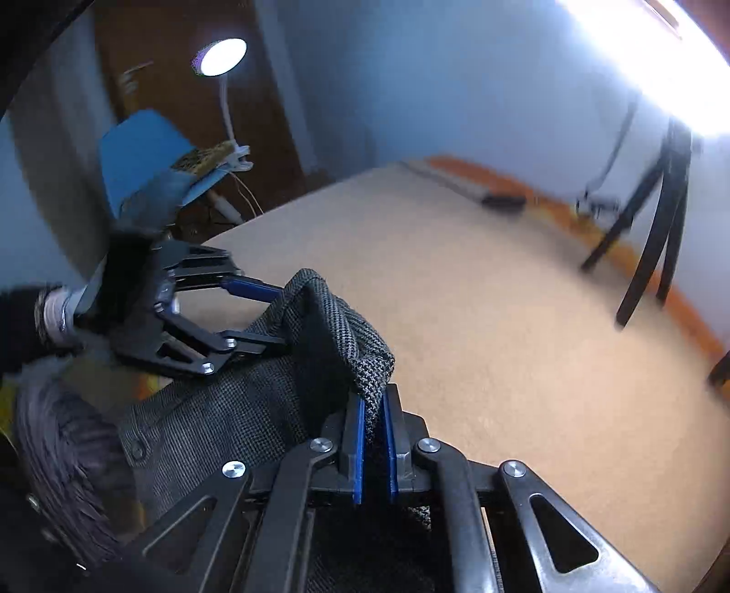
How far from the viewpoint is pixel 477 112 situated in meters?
0.395

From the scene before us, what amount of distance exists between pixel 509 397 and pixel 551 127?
15.65 inches

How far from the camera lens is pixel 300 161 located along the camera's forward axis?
1.432 meters

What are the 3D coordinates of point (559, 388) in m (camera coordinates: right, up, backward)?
(0.140, -0.053, -0.169)

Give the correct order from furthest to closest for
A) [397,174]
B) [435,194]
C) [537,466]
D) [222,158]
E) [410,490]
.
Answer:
[222,158] > [397,174] > [435,194] > [537,466] > [410,490]

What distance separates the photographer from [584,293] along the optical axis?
21.9 centimetres

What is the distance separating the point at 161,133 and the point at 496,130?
41.97 inches

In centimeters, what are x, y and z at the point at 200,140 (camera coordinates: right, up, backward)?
(-77.0, 80.0, -92.6)

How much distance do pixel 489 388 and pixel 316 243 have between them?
260 millimetres

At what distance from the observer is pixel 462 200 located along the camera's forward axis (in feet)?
1.190

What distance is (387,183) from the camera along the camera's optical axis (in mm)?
439

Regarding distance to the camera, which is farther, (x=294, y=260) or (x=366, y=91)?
(x=366, y=91)

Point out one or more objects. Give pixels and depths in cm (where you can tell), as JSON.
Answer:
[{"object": "pants", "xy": [346, 338], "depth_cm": 14.0}, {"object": "lit desk lamp", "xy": [223, 57]}]

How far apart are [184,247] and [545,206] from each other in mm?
450

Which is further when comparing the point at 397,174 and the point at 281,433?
the point at 397,174

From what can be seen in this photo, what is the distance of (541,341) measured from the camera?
0.649ft

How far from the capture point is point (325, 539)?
0.117 m

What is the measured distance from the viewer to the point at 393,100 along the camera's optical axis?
587 millimetres
